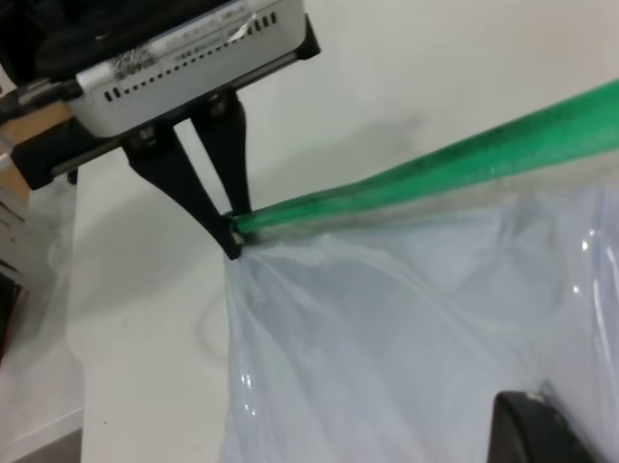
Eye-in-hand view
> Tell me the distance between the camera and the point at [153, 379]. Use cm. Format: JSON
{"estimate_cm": 45.4}
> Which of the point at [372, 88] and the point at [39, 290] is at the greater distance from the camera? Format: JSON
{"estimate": "point at [39, 290]"}
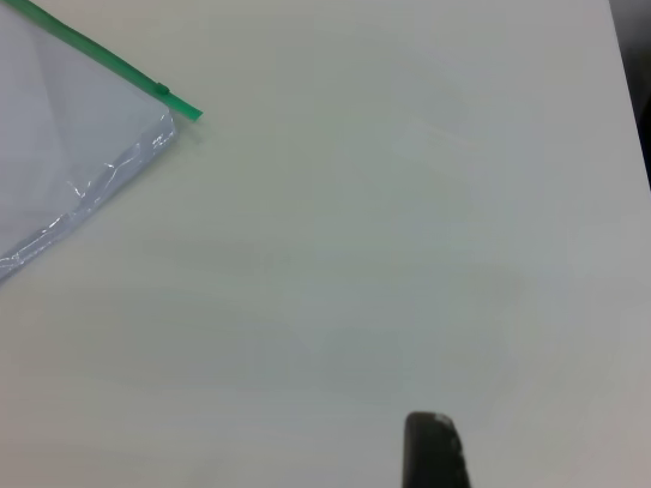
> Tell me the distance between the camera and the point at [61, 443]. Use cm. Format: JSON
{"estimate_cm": 43.6}
